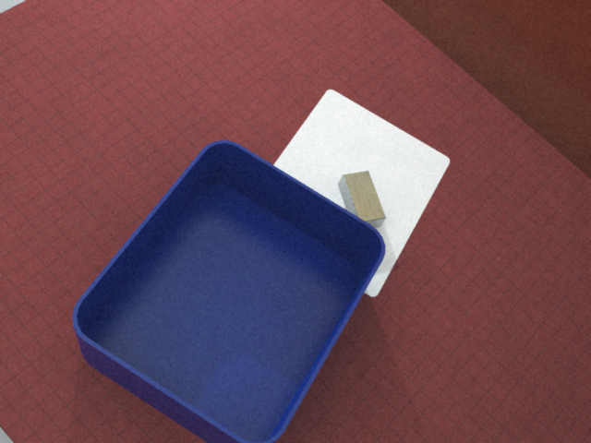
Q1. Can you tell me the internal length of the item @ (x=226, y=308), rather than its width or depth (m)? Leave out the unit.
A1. 0.35

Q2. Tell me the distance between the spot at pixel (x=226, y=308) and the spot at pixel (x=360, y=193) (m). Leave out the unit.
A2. 0.29

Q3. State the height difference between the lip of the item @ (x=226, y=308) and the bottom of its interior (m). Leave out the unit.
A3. 0.12

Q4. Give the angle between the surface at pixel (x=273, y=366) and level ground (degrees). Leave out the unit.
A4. 0

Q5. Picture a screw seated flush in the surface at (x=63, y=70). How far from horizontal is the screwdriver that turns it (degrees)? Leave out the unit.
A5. 90

